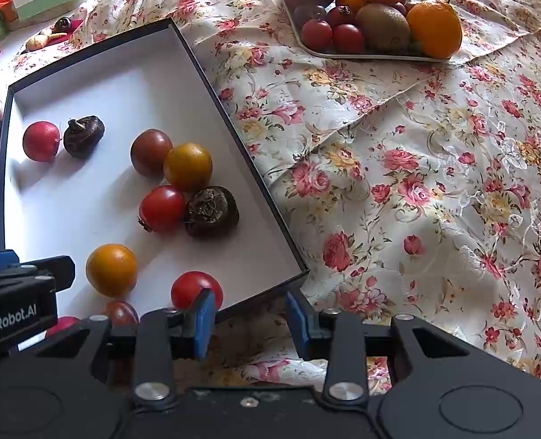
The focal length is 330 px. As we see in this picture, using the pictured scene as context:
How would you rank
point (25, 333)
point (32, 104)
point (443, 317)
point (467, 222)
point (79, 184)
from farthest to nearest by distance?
1. point (32, 104)
2. point (79, 184)
3. point (467, 222)
4. point (443, 317)
5. point (25, 333)

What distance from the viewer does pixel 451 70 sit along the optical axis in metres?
0.297

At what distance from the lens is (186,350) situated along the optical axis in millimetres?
89

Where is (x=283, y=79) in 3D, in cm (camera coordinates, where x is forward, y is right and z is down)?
(28.1, 1.3, -12.7)

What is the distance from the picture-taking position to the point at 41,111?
0.302 m

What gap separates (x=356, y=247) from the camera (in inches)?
8.90

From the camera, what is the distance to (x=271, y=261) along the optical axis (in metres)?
0.228

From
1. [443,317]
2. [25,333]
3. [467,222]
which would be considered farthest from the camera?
[467,222]

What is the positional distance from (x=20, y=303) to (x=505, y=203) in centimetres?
30.7

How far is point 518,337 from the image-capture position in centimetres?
16.3

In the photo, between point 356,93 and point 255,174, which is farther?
point 356,93

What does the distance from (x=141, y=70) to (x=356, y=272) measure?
308 mm

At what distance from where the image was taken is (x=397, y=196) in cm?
22.4

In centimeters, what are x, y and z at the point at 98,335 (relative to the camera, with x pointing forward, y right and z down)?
(7.4, -4.4, 3.0)

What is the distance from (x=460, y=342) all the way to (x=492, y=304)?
0.492 ft

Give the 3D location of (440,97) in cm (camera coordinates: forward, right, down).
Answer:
(27.4, 16.6, -11.7)

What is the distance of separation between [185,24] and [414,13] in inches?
10.60

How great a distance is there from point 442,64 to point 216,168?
0.273 m

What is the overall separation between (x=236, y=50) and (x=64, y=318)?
27.6 cm

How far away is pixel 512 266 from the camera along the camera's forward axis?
20.2 cm

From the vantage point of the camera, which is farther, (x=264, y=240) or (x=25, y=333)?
(x=264, y=240)

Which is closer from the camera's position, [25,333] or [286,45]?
[25,333]

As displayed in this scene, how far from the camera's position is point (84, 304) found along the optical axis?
216 millimetres
